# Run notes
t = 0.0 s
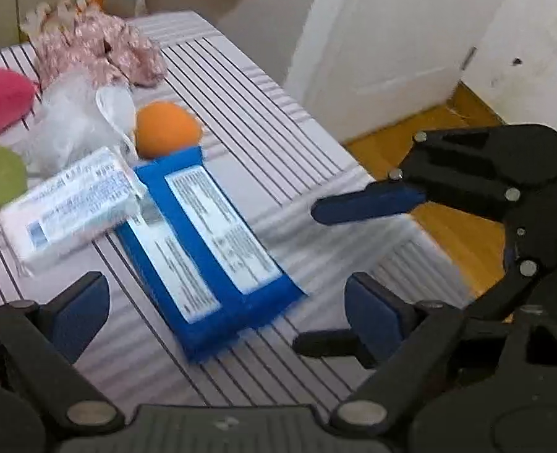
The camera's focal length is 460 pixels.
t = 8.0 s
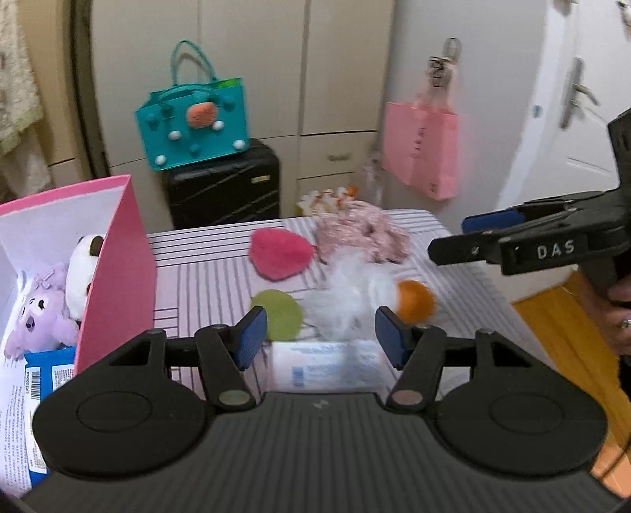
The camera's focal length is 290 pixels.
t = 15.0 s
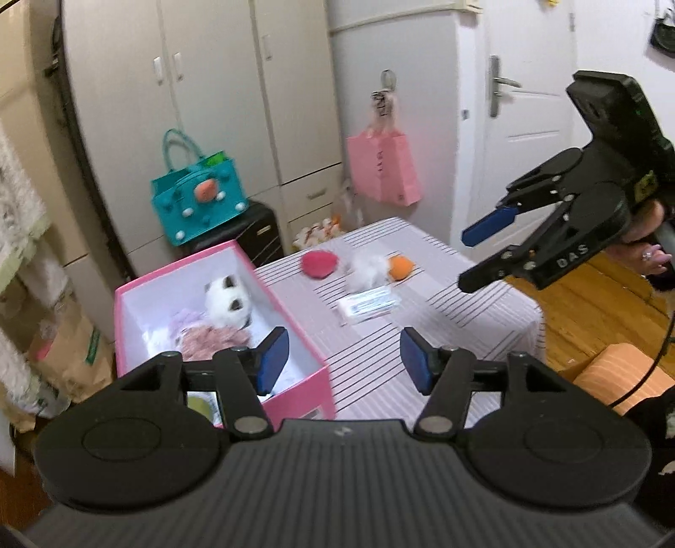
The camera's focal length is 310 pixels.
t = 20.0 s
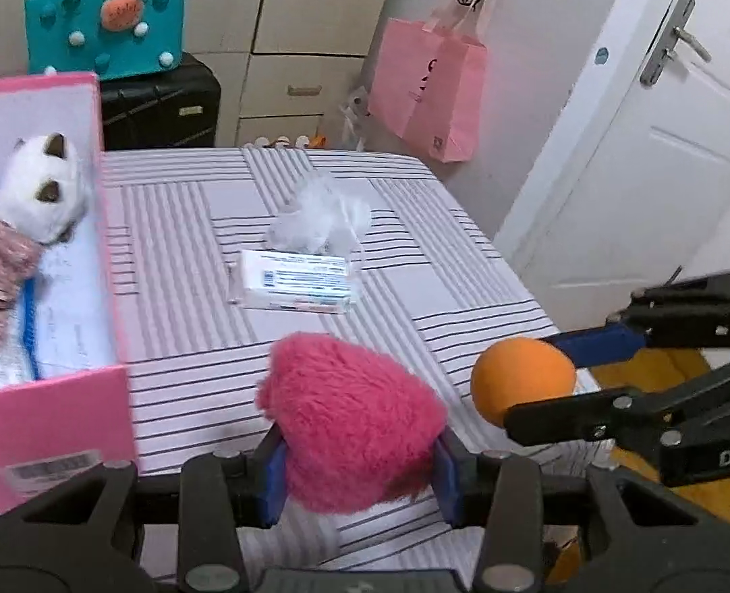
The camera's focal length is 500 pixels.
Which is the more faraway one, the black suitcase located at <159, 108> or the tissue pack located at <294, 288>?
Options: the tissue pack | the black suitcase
the black suitcase
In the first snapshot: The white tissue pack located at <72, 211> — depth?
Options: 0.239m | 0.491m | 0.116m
0.239m
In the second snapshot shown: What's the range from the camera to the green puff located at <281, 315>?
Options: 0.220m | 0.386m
0.220m
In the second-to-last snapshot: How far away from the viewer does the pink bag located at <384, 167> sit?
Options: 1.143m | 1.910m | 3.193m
1.143m
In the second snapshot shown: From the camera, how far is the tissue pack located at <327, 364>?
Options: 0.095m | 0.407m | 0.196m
0.196m
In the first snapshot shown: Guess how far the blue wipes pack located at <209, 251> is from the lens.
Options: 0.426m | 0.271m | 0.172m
0.271m
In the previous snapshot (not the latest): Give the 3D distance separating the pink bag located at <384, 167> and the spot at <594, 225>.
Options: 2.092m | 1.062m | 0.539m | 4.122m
1.062m
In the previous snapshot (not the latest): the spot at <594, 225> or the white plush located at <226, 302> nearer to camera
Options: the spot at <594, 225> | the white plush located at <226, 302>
the spot at <594, 225>
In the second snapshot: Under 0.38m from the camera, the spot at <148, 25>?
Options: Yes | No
No
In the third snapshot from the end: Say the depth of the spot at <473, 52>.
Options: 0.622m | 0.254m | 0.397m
0.622m
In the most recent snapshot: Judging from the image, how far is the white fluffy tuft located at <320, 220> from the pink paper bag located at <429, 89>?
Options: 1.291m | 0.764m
0.764m
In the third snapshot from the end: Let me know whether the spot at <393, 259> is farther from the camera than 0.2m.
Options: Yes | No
Yes
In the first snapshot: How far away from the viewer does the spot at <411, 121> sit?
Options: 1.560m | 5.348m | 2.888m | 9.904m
1.560m
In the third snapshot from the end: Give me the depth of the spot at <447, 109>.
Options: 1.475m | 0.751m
0.751m
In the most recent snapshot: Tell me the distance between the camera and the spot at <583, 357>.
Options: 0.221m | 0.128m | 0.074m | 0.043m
0.221m
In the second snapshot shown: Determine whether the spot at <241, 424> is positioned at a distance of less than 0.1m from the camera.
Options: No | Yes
Yes
